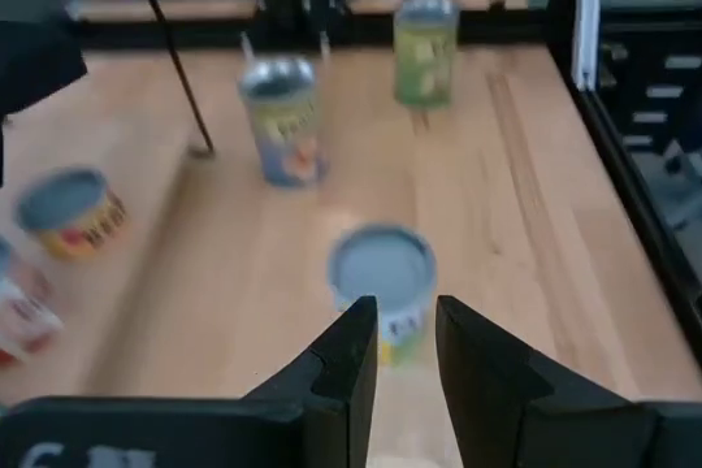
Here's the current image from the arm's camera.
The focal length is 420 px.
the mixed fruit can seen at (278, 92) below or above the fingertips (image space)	Above.
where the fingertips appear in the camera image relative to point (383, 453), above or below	Above.
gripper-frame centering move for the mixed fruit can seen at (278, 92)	3 inches to the left and 2 inches up.
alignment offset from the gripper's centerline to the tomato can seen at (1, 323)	8 inches to the left and 3 inches down.
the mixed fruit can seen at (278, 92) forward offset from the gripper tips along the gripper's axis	11 inches.
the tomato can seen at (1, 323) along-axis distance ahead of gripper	4 inches.
